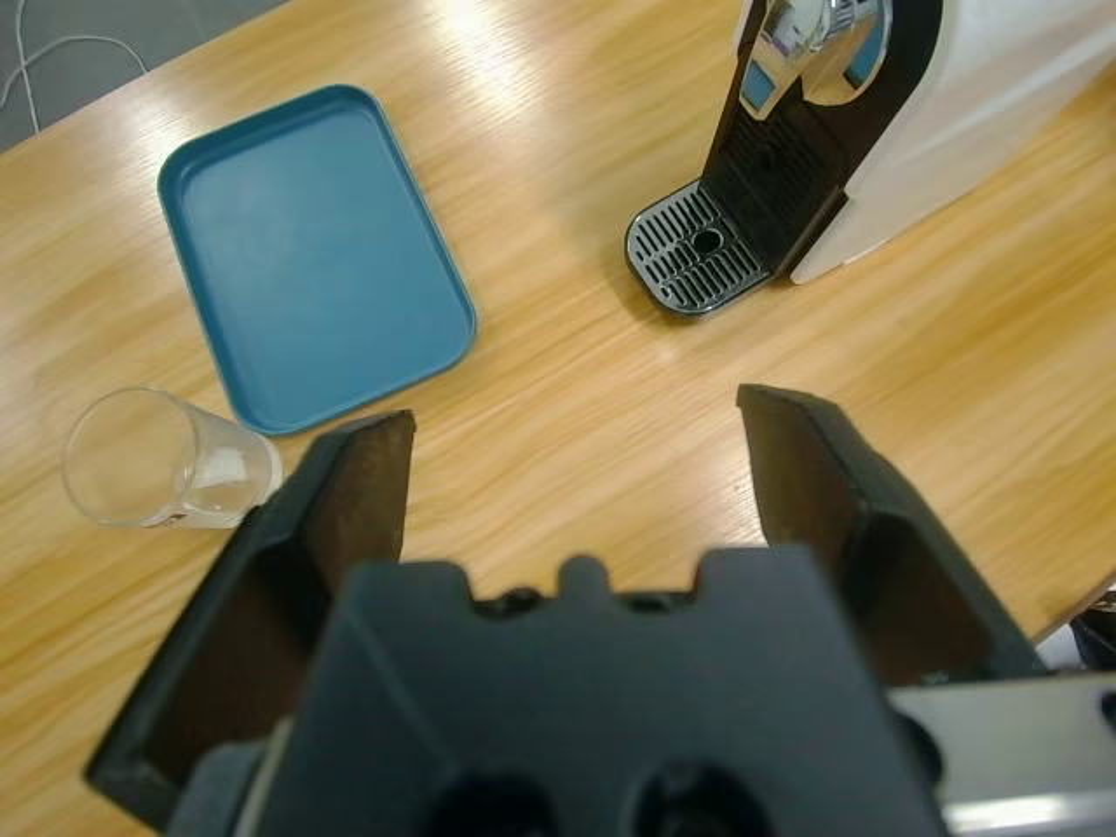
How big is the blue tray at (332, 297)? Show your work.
True size: about 17.2 cm
Edges: (196, 306), (428, 210)
Size in pixels = sqrt((428 - 196)^2 + (306 - 210)^2) = 251 px
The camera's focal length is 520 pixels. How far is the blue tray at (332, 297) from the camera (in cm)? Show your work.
Depth = focal length * true size / size in pixels = 520 * 17.2 / 251 = 35.6 cm
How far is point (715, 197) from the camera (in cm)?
34.7
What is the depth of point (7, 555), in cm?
32.9
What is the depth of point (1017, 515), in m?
0.334
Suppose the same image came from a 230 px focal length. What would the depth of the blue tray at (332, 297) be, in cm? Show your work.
Depth = focal length * true size / size in pixels = 230 * 17.2 / 251 = 15.8 cm
